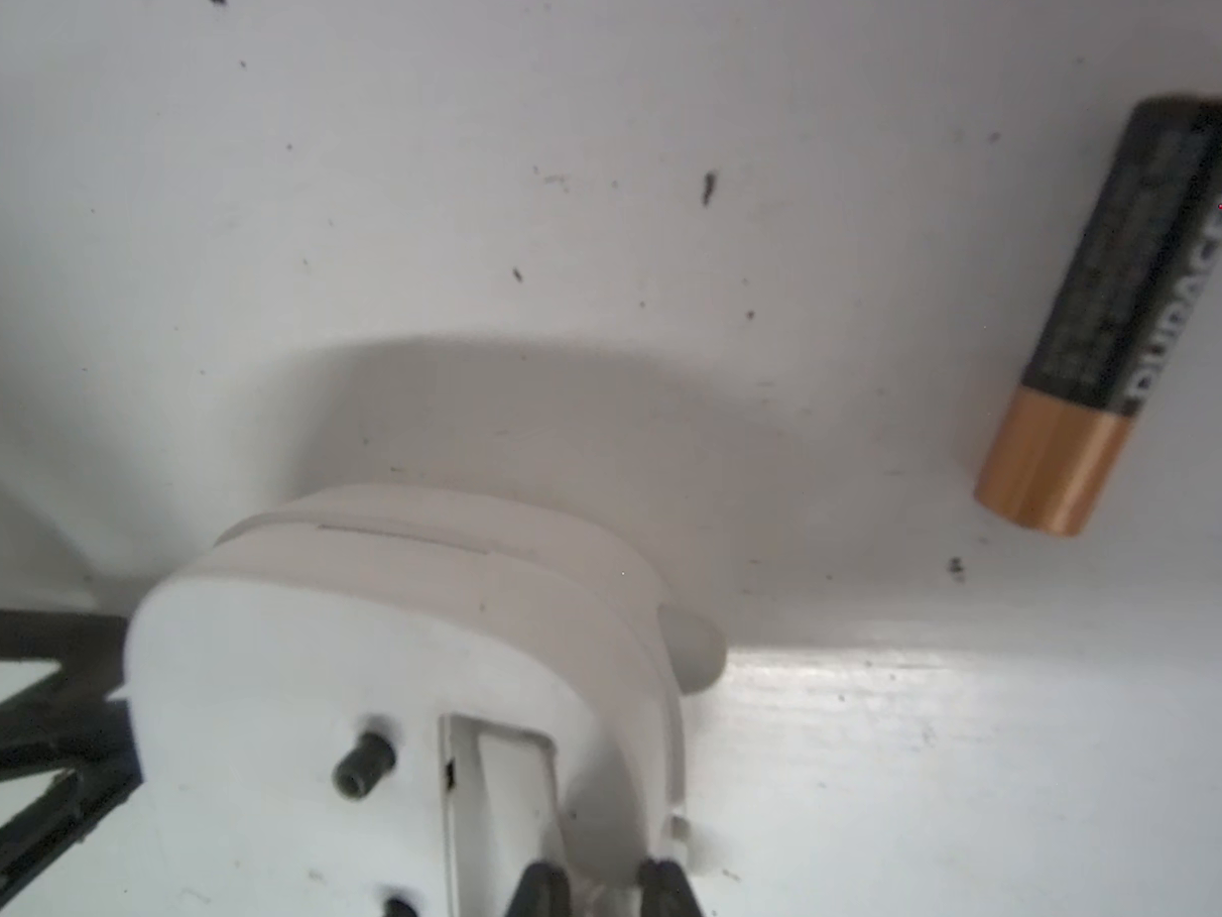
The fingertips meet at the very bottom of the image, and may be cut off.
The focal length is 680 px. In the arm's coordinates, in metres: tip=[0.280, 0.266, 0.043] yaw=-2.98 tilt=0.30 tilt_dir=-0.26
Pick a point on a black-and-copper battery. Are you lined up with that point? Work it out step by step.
Black-and-copper battery: at (1192, 147)
Going straight down, the gripper lands at: (594, 899)
Error right in the image ~ 0.059 m
Error up in the image ~ 0.090 m
Image right, in the arm's axes = (cos(yaw), sin(yaw)) = (cos(-2.98), sin(-2.98)) = (-0.987, -0.161)
Image up, in the arm's axes = (-sin(yaw), cos(yaw)) = (0.161, -0.987)
Move = error right * image right + error up * image up = 0.059 * (-0.987, -0.161) + 0.090 * (0.161, -0.987) = (-0.044, -0.098) m
Target = tip + move = (0.280, 0.266) + (-0.044, -0.098) = (0.236, 0.168) m
Distance to move = sqrt((-0.044)**2 + (-0.098)**2) = 0.107 m
Lined up (within 0.02 m)? 0.107 >= 0.02, so no
